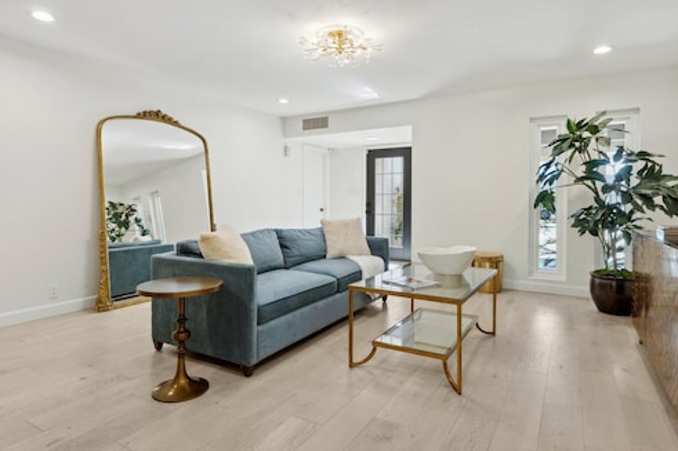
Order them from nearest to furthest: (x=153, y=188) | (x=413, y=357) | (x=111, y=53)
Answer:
(x=413, y=357) < (x=111, y=53) < (x=153, y=188)

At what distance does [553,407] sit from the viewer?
6.62ft

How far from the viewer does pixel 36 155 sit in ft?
11.1

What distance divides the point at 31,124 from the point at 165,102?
1370mm

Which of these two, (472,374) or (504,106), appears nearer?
(472,374)

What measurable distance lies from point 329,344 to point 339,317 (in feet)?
1.13

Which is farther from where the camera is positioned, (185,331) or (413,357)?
(413,357)

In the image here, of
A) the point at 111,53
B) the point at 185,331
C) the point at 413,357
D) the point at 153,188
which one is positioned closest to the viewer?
the point at 185,331

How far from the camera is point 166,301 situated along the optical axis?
8.85 feet

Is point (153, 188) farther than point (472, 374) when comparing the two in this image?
Yes

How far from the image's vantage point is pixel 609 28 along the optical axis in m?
2.87

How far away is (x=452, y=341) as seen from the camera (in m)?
2.45

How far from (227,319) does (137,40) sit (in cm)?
251

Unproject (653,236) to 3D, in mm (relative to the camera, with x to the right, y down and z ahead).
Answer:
(2015, 66, 2452)

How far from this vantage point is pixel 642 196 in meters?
3.35

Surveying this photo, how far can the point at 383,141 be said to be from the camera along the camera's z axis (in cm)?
655

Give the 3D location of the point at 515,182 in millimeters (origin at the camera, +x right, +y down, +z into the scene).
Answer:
(2071, -509, 4454)

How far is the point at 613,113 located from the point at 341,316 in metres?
3.59

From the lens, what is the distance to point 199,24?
285 cm

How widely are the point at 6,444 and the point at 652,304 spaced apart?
342 cm

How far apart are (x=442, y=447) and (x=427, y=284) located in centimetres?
104

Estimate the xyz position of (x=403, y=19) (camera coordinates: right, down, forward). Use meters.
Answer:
(0.48, -1.53, 2.76)

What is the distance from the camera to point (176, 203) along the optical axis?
4.57 meters
